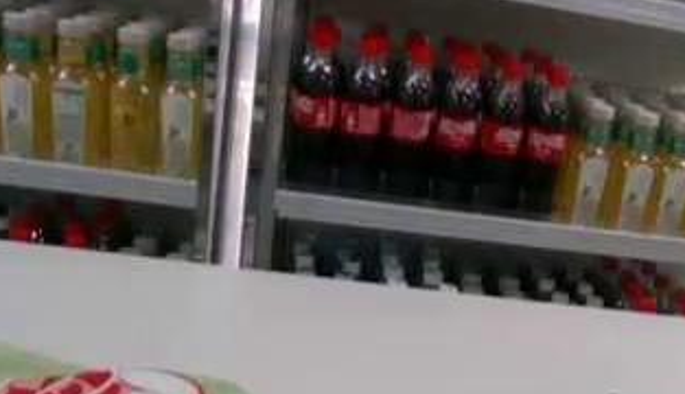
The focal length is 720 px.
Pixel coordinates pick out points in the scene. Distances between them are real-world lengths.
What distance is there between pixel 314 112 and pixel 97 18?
0.350 m

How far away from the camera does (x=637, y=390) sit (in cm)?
43.6

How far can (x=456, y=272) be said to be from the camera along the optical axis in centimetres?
130.4

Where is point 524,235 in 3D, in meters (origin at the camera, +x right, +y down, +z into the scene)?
(0.287, 0.059, 1.099)

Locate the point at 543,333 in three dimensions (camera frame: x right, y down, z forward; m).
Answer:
(0.150, 0.101, 0.511)

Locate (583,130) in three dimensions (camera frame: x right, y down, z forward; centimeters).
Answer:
(38.2, -10.7, 110.3)

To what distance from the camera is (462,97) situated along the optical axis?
109.4 cm

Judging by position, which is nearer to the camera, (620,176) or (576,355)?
(576,355)

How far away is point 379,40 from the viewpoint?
3.611 ft

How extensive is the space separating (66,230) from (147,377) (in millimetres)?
852

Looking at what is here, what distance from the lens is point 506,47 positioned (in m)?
1.396

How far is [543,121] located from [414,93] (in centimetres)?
20.4

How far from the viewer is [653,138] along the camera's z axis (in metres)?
1.093

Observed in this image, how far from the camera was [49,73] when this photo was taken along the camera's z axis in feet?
3.629

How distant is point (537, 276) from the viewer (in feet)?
4.259

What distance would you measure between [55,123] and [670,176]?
0.932m

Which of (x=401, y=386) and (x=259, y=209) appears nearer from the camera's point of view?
(x=401, y=386)

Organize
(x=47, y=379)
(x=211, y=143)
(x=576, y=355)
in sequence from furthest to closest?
1. (x=211, y=143)
2. (x=576, y=355)
3. (x=47, y=379)

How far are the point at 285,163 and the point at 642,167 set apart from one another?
55.9 cm

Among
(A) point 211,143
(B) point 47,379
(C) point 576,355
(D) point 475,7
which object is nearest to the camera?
(B) point 47,379

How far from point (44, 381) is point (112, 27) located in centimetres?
87.2

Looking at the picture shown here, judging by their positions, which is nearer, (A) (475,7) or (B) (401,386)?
(B) (401,386)

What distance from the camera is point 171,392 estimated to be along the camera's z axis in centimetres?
37.7
